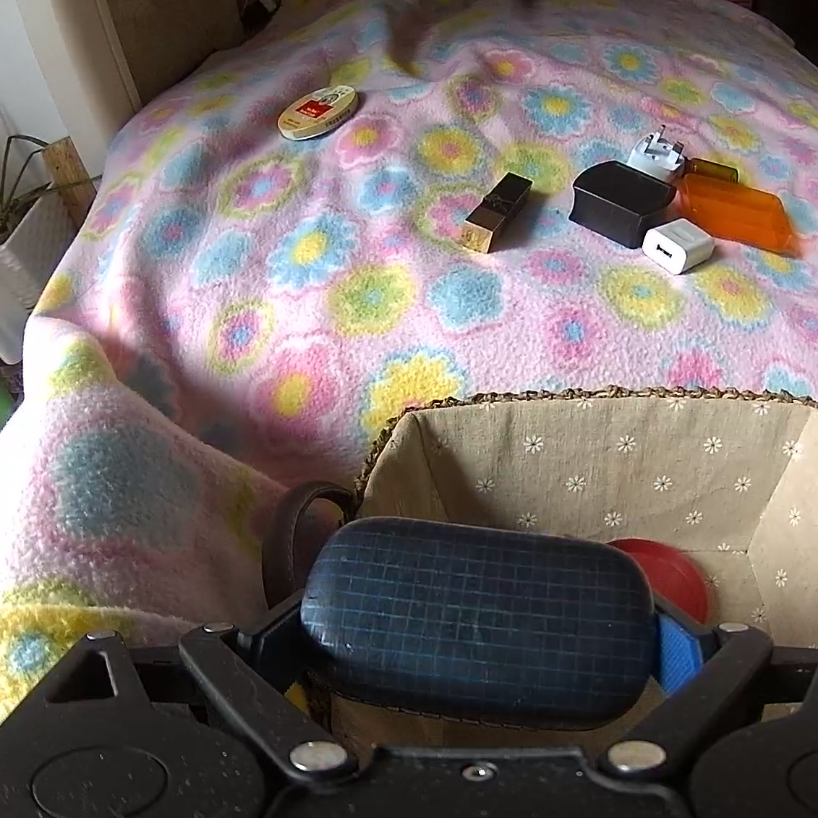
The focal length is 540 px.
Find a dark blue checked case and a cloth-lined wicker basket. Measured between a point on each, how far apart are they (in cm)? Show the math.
Dark blue checked case: pixel (476, 615), depth ~ 11.3 cm
Cloth-lined wicker basket: pixel (620, 463), depth ~ 26.5 cm
Gap in the image plane ~ 7.8 cm
Depth gap = 26.5 - 11.3 = 15.2 cm
Total distance = sqrt(gap in the image plane**2 + depth gap**2) = sqrt(7.8**2 + 15.2**2) = 17.1 cm
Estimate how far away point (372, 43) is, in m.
0.428
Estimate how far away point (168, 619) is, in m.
0.117
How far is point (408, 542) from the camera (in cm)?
12.2
